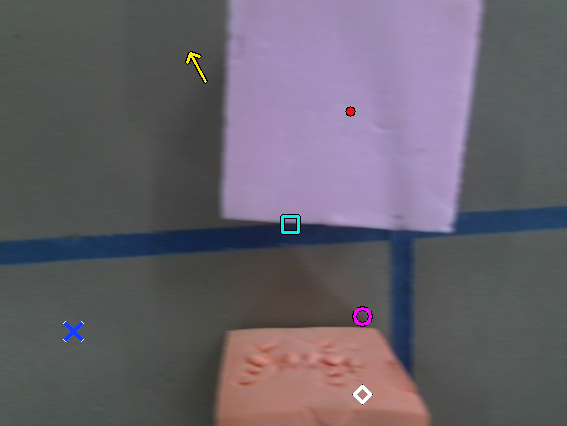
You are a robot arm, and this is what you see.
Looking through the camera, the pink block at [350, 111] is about 4 inches away.
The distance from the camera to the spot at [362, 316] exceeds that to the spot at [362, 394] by 2 inches.
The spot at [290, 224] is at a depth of 7 inches.
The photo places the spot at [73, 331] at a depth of 7 inches.
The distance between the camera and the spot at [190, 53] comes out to 6 inches.
